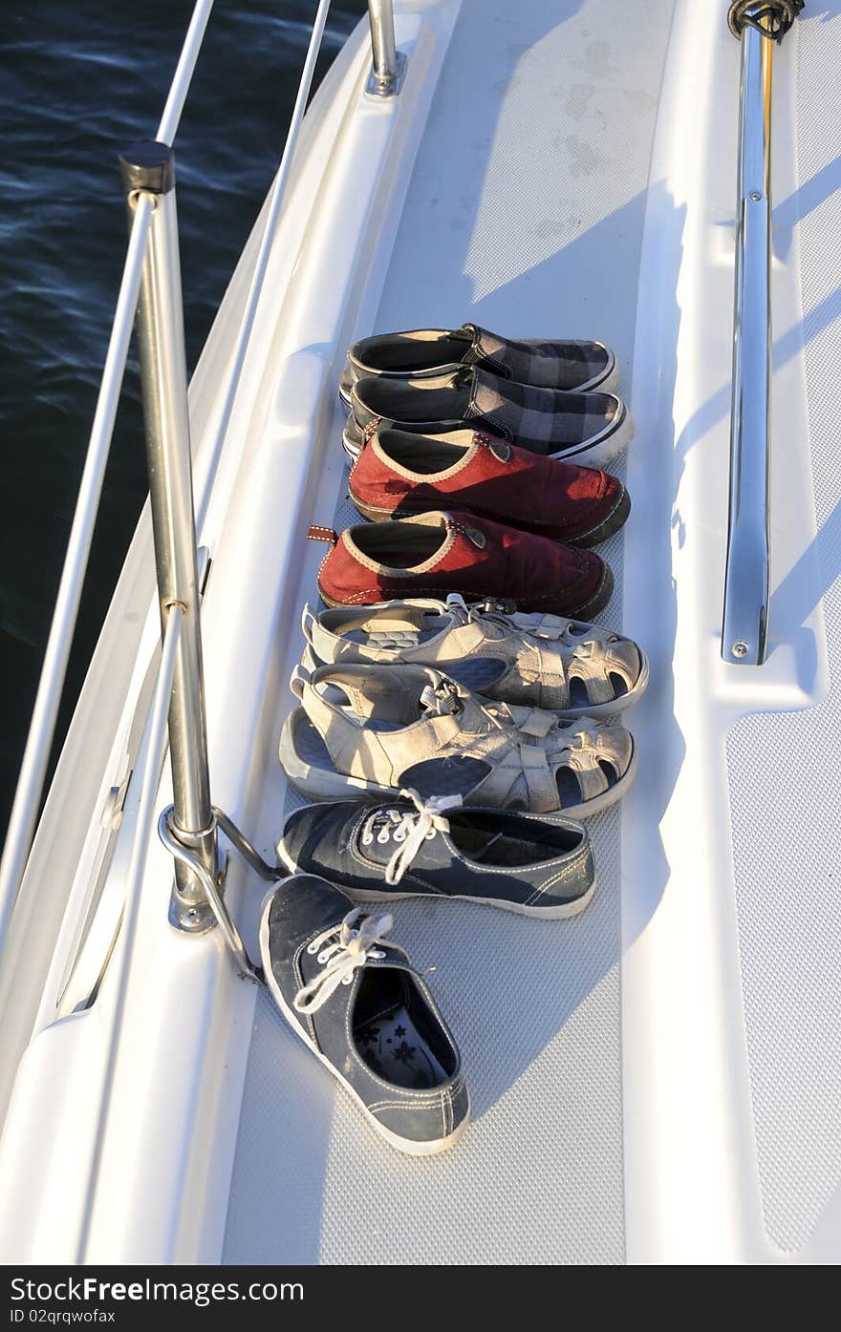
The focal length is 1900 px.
wondering how long the red suede shoe near <462, 563> is
Answer in a sentence.
At its longest, the red suede shoe near <462, 563> measures roughly 0.26 m.
distance from camera to the red suede shoe near <462, 563>? Answer in a sentence.
The camera is separated from the red suede shoe near <462, 563> by 1.61 m.
